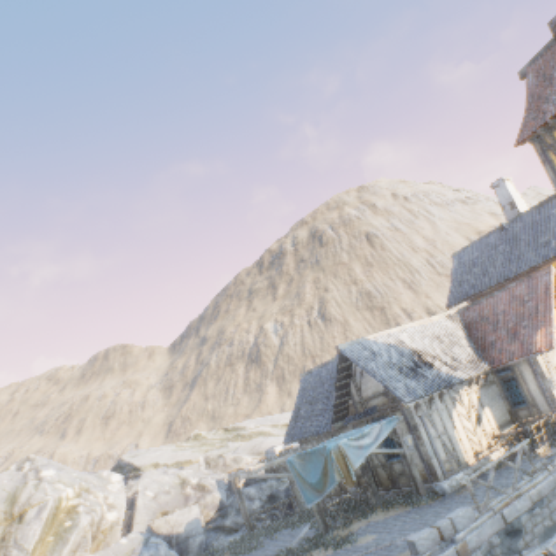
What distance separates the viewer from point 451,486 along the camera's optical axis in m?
19.8

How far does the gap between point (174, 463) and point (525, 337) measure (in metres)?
27.9

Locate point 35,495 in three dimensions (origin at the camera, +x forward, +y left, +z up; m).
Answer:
(27.83, 11.36, -10.35)

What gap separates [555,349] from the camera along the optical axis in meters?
22.5

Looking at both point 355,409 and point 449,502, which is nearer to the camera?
point 449,502

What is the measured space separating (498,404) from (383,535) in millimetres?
8525

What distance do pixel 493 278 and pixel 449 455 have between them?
11.5 m

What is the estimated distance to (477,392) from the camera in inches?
897

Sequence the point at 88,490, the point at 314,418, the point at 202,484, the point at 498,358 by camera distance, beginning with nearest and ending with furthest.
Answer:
the point at 498,358 < the point at 314,418 < the point at 88,490 < the point at 202,484

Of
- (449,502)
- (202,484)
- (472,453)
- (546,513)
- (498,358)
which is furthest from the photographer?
(202,484)

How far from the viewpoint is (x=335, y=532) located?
20911 millimetres

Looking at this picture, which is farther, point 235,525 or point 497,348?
point 235,525

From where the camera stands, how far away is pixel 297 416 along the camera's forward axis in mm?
28819

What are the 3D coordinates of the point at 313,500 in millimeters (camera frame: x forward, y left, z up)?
(20475, -1366, -8105)

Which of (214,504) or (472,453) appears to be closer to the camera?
(472,453)

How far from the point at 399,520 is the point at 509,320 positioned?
32.2 feet

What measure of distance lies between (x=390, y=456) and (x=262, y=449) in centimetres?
1732

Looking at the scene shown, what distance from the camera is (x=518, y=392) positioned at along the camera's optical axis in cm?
2261

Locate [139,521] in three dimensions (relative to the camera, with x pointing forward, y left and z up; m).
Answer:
(28.51, 6.70, -12.05)

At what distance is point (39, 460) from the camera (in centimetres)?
3051

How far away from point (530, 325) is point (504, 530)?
9654mm

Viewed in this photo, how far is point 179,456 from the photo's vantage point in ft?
137

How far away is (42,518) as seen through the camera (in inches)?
1038
